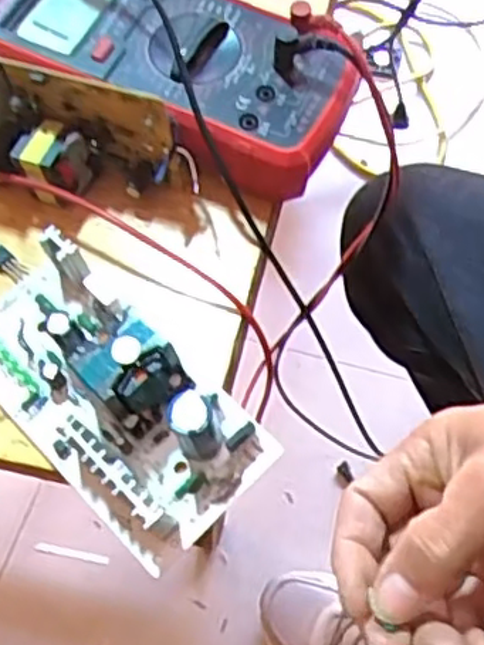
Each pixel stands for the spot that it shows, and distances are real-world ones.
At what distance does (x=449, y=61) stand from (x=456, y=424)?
105.4 centimetres

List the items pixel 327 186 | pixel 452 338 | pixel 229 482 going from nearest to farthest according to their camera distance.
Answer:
pixel 229 482 → pixel 452 338 → pixel 327 186

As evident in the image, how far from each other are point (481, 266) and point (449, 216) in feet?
0.162

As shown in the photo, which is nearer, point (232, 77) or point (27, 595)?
point (232, 77)

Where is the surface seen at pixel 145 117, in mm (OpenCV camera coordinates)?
(-43, -92, 368)

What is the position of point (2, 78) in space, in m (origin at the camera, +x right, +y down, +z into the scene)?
(-0.111, -0.113, 0.382)

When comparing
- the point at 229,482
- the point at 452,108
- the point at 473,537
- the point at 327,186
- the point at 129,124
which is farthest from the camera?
the point at 452,108

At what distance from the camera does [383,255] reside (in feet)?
1.917

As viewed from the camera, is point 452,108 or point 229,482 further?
point 452,108

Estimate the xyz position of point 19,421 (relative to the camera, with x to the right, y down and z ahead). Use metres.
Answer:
(-0.096, 0.042, 0.361)

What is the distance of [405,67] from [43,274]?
908 mm

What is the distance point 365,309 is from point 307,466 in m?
0.326

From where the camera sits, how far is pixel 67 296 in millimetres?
384

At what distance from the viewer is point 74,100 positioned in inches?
14.82

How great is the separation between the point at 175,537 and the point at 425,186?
1.194 ft

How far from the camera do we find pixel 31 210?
41.2 cm

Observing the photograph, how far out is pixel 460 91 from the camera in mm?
1322

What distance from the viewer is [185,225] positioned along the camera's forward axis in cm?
40.9

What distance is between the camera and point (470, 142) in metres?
1.444

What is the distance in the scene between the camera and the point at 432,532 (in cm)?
29.3

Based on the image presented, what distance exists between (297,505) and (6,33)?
2.015 feet

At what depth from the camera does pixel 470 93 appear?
1.338 metres

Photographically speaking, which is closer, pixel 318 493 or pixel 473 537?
pixel 473 537
